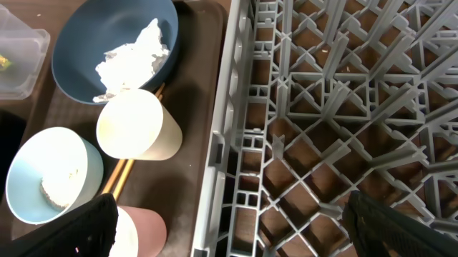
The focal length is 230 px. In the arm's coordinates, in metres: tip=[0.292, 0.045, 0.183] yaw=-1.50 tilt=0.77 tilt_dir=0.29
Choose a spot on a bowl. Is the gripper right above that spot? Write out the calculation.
Bowl: pixel (43, 178)
Going straight down, the gripper lands at: (260, 207)
Gap right in the image ~ -0.301 m
Gap up in the image ~ 0.034 m
Image right, in the arm's axes = (cos(yaw), sin(yaw)) = (cos(-1.50), sin(-1.50)) = (0.071, -0.997)
Image up, in the arm's axes = (-sin(yaw), cos(yaw)) = (0.997, 0.071)
Move = gap right * image right + gap up * image up = -0.301 * (0.071, -0.997) + 0.034 * (0.997, 0.071) = (0.013, 0.303) m
New position = tip + move = (0.292, 0.045) + (0.013, 0.303) = (0.305, 0.348) m
Distance to move = sqrt(0.013**2 + 0.303**2) = 0.303 m
Lined up (within 0.02 m)? 0.303 >= 0.02, so no
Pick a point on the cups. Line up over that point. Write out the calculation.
Cups: pixel (136, 132)
Going straight down, the gripper lands at: (260, 207)
Gap right in the image ~ -0.118 m
Gap up in the image ~ 0.073 m
Image right, in the arm's axes = (cos(yaw), sin(yaw)) = (cos(-1.50), sin(-1.50)) = (0.071, -0.997)
Image up, in the arm's axes = (-sin(yaw), cos(yaw)) = (0.997, 0.071)
Move = gap right * image right + gap up * image up = -0.118 * (0.071, -0.997) + 0.073 * (0.997, 0.071) = (0.064, 0.123) m
New position = tip + move = (0.292, 0.045) + (0.064, 0.123) = (0.356, 0.168) m
Distance to move = sqrt(0.064**2 + 0.123**2) = 0.139 m
Lined up already (within 0.02 m)? 0.139 >= 0.02, so no
